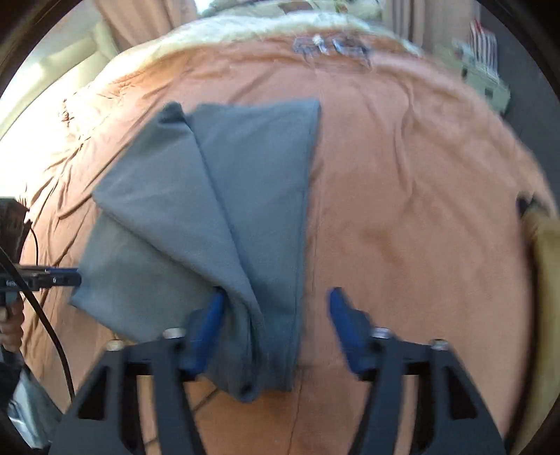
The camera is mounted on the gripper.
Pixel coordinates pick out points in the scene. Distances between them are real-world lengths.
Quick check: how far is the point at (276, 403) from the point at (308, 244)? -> They're about 0.15 m apart.
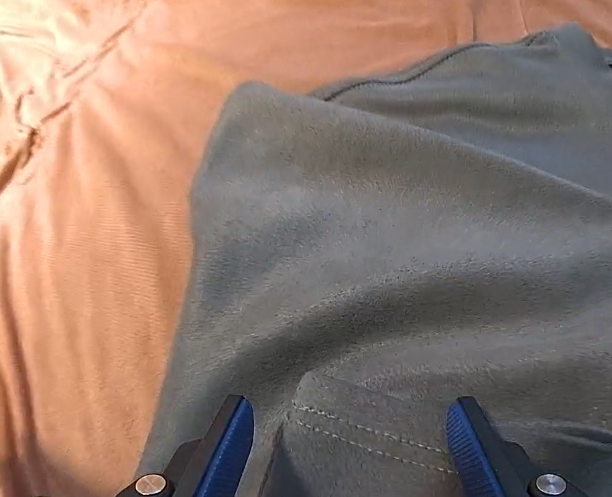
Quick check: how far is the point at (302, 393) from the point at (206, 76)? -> They're about 0.23 m apart.
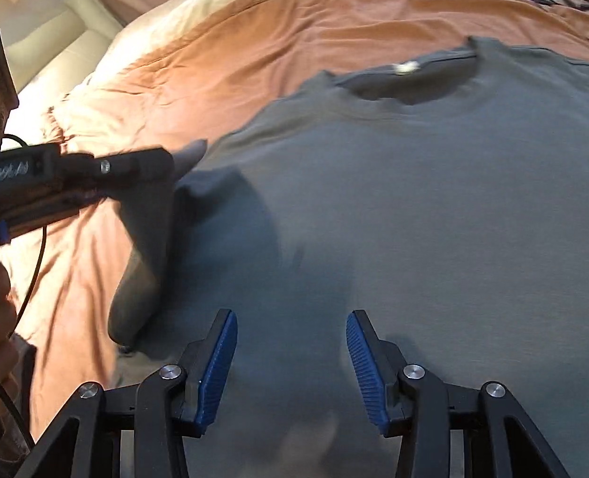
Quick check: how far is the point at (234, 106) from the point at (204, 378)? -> They're about 0.41 m apart.
